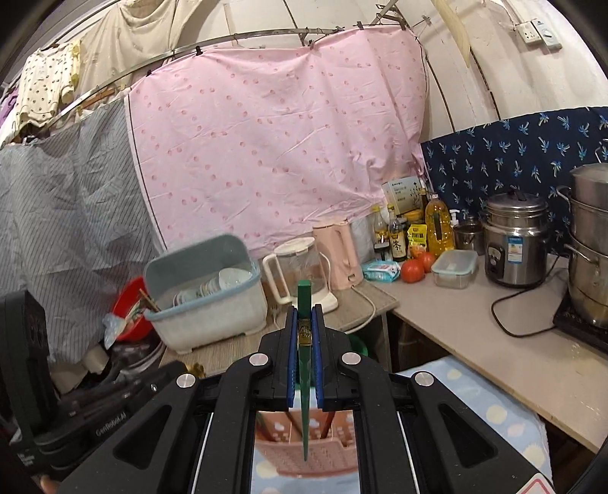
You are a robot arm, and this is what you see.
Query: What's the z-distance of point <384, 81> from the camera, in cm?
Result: ~82.4 cm.
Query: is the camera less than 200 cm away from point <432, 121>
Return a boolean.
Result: True
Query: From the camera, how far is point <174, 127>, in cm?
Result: ~70.8 cm.
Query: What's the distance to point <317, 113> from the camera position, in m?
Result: ~0.876 m.
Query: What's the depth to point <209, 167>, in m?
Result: ~0.789 m.
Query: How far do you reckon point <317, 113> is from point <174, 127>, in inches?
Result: ~23.3 in.
